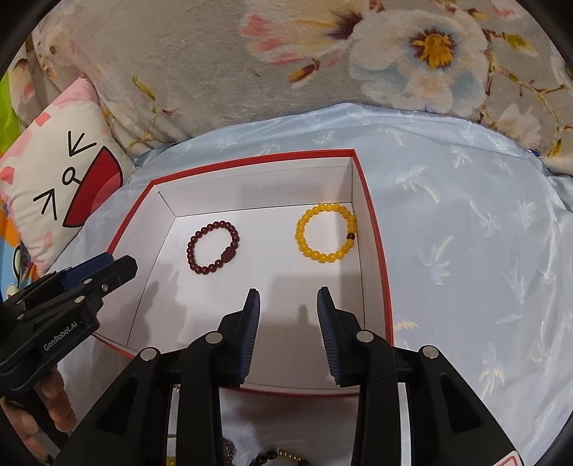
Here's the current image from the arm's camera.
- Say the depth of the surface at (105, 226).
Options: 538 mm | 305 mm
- 305 mm
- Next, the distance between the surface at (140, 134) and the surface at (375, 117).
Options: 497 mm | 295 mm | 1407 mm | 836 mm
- 497 mm
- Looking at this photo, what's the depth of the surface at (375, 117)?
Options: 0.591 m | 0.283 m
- 0.283 m
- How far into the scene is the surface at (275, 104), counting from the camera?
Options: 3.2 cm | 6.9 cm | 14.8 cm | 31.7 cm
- 31.7 cm
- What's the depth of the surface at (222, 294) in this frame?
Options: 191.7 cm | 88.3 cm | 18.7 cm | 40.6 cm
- 18.7 cm
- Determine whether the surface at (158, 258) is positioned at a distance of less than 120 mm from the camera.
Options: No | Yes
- No
